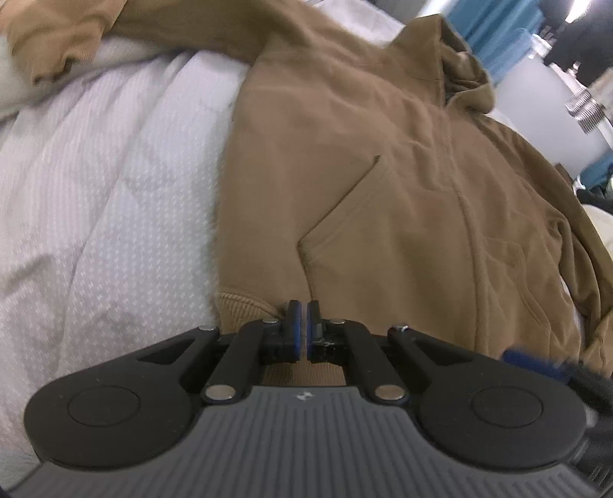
The scene depth at the point at column 475, row 41 is 134.3 cm.
The scene depth at the point at column 437, row 176 is 32.8 cm.
The scene depth at the point at column 328, row 275 is 21.2 cm.
The scene depth at the point at column 105, row 81 is 23.5 cm.
The scene depth at the point at column 299, row 174 is 24.6 cm.
The scene depth at the point at column 333, row 219 is 23.4 cm.
Seen from the camera, the point at column 148, row 175 lies at a depth of 20.4 cm.
